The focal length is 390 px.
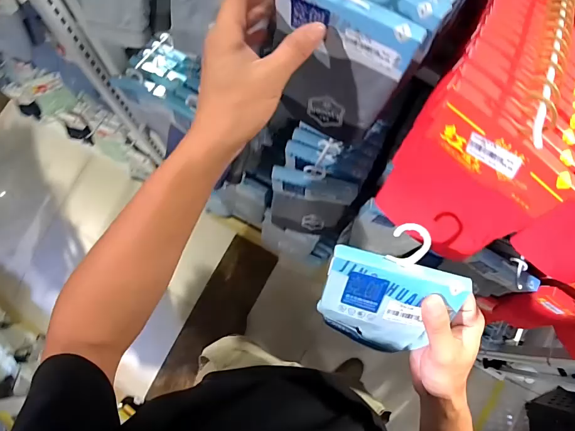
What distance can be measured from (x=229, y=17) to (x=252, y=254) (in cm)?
136.7

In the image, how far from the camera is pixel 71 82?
744 mm

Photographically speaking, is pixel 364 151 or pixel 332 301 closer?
pixel 332 301

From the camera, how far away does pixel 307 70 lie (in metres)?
0.351

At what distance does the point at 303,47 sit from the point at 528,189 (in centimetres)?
20.9

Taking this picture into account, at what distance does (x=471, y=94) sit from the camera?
249 millimetres

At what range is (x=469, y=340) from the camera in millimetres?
310

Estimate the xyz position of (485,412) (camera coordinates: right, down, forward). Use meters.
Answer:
(1.043, 1.020, 1.630)

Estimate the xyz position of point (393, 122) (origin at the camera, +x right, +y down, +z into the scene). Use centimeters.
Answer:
(16.1, -14.4, 56.0)

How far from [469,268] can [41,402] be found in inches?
22.32

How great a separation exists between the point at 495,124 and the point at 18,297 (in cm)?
225.0

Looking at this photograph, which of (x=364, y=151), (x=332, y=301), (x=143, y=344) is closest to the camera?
(x=332, y=301)

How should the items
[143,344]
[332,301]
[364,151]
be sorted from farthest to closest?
[143,344] → [364,151] → [332,301]

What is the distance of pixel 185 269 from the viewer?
1501 mm

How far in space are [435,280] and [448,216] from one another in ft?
0.249

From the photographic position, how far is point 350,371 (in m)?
1.496

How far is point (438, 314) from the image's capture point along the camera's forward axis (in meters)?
0.295

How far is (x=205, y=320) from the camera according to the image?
62.60 inches

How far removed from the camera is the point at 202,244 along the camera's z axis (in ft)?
4.931

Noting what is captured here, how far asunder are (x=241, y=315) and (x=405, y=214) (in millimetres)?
1315

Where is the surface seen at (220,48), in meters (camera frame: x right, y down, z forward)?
(-0.049, -0.122, 0.260)
